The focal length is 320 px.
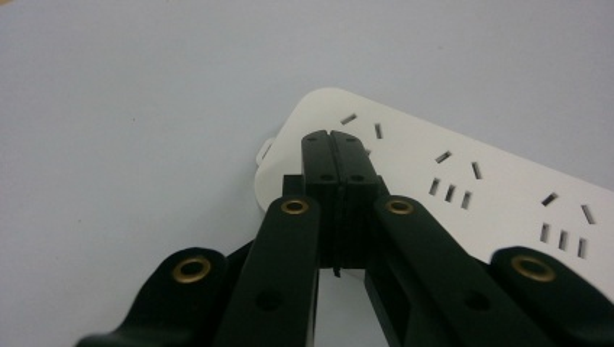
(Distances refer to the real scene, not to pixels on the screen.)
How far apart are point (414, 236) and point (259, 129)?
0.406ft

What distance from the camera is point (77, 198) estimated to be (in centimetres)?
15.9

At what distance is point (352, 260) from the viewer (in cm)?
9.0

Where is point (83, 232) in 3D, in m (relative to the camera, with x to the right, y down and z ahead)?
(-0.108, 0.028, 0.151)

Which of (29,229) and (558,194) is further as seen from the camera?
(29,229)

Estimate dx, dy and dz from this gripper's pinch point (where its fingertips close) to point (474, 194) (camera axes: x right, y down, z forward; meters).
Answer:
(0.061, 0.013, 0.015)

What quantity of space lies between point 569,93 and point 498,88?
4.0 centimetres

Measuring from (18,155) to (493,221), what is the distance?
0.236 m

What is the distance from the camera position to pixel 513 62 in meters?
0.190

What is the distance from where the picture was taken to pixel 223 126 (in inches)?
6.90

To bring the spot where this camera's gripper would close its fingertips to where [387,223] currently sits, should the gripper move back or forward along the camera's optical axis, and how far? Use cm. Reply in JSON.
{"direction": "back", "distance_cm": 3.6}

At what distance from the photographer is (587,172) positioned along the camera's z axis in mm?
159

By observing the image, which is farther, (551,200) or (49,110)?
(49,110)

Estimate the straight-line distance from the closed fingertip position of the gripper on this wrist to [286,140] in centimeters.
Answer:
3.2

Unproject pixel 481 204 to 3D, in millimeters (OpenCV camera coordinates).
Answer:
(68, 12, 121)

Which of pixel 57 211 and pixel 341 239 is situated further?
pixel 57 211

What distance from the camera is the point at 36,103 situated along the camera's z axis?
0.186 m

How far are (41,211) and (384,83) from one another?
196 mm

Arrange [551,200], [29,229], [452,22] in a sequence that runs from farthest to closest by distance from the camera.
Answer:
[452,22], [29,229], [551,200]

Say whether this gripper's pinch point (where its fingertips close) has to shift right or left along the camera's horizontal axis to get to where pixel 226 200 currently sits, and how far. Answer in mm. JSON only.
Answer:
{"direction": "left", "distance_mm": 45}

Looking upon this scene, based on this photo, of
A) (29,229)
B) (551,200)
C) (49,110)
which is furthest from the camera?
(49,110)

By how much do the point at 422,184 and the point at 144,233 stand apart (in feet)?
0.423

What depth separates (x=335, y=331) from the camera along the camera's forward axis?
131 mm

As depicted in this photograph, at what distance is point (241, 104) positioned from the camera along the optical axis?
182 millimetres

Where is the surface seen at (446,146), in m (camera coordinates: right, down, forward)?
(0.059, -0.011, 0.132)

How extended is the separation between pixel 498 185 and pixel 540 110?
0.279 feet

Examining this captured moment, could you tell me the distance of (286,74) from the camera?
191 millimetres
